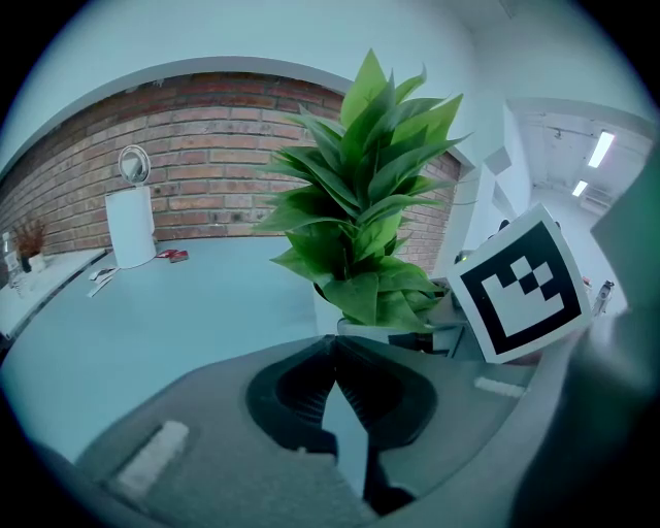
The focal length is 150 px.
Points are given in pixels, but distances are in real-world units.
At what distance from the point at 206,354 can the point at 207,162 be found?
0.624 metres

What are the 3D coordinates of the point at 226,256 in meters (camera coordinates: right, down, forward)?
(-0.307, -0.017, 0.406)

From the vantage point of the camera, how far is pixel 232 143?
0.430 meters

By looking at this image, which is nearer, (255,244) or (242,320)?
(242,320)

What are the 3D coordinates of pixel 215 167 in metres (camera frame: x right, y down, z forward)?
(-0.425, -0.348, 0.440)

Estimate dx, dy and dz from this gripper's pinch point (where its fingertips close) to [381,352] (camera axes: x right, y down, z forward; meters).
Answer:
(0.020, -0.004, -0.033)

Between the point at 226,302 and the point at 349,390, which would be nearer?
the point at 349,390

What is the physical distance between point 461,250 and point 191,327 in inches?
59.91

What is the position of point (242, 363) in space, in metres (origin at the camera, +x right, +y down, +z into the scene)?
(-0.042, 0.049, 0.061)

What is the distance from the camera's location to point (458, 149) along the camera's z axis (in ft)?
2.225

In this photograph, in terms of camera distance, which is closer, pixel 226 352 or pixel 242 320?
pixel 226 352

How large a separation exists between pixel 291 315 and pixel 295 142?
623 millimetres

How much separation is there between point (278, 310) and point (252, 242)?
370 millimetres

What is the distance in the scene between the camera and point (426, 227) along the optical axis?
1.000m

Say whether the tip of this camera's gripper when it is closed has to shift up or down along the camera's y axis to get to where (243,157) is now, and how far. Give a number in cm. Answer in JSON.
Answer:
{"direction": "up", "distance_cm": 44.3}

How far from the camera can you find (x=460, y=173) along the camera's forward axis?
93.1 centimetres

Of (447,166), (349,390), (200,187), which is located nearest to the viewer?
(349,390)

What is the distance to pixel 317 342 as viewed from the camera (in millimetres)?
94

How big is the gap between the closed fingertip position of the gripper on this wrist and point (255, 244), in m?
0.496

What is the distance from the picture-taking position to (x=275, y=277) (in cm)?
34.4

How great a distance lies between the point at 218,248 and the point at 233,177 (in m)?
0.271

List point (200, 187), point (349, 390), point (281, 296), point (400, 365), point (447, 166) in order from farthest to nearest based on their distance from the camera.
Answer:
1. point (447, 166)
2. point (200, 187)
3. point (281, 296)
4. point (349, 390)
5. point (400, 365)

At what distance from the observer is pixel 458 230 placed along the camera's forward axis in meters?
1.036

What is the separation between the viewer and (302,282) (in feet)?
1.128

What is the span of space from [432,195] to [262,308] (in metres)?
1.175

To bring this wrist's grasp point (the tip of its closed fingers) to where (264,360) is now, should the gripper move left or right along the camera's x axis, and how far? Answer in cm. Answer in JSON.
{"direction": "left", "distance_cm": 4.1}

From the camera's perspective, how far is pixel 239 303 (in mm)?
249
